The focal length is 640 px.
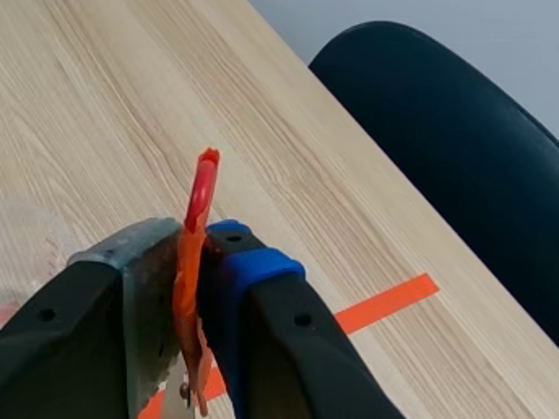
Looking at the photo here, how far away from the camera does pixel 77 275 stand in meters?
0.098

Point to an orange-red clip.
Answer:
(203,190)

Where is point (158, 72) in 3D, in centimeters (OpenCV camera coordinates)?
(-12.2, -13.7, 63.9)

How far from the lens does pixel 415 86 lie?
0.665m

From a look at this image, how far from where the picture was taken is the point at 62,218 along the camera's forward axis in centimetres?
49.3

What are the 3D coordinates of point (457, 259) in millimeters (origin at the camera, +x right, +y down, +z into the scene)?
(161, 46, 585)

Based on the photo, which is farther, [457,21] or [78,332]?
[457,21]

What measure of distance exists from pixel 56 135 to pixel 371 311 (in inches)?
12.10

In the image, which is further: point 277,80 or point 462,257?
point 277,80

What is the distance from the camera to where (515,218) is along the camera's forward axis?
606 millimetres

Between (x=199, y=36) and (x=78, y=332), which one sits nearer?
(x=78, y=332)

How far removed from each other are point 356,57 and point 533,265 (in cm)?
27.8

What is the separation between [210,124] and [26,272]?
0.774 ft

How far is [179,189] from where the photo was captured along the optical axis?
54.7 centimetres

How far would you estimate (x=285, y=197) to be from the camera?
1.886 ft

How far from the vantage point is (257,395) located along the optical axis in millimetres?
97

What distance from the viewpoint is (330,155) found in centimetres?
62.9

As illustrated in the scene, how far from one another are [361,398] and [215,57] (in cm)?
63.9
